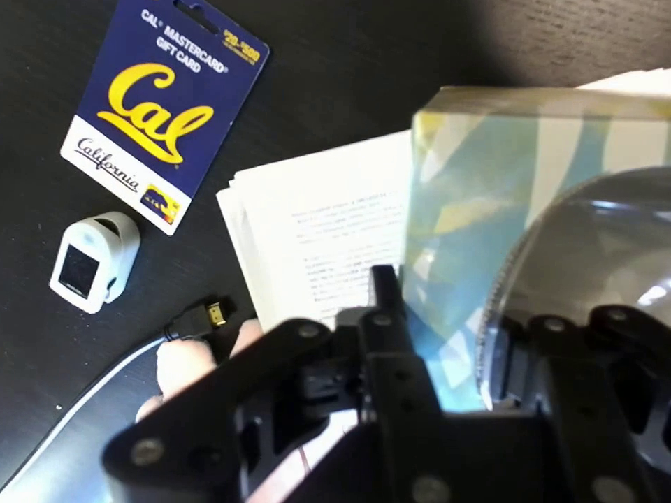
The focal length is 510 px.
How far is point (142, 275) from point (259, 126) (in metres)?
0.14

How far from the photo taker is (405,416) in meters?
0.09

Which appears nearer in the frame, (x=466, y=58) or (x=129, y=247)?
(x=466, y=58)

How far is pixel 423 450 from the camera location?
77 millimetres

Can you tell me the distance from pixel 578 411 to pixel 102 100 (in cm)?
31.1

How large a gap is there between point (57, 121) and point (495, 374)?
1.058 feet

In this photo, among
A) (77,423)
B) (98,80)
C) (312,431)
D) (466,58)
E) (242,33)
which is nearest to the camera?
(312,431)

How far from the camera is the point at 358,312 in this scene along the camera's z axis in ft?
0.46

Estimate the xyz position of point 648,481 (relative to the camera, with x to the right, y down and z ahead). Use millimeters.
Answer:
(43, 32, 73)

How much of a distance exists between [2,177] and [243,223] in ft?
0.63

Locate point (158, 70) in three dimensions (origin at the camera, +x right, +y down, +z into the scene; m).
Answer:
(-0.103, -0.105, 0.294)

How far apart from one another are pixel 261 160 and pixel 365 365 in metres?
0.22

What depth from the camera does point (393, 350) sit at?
11.7 centimetres

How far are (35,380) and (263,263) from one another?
24.9 cm

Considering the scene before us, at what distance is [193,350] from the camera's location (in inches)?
13.31

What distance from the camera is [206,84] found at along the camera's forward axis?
0.29 m

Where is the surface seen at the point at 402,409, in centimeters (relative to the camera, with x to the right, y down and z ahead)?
(1.2, 2.7, 8.9)

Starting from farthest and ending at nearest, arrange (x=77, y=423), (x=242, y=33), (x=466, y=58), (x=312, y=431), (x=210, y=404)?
(x=77, y=423) → (x=242, y=33) → (x=466, y=58) → (x=312, y=431) → (x=210, y=404)

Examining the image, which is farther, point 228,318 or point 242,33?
point 228,318

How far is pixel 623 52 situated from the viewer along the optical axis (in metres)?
0.24

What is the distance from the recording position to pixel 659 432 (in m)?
0.11

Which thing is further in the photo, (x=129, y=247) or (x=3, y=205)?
(x=3, y=205)

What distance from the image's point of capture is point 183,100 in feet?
0.97
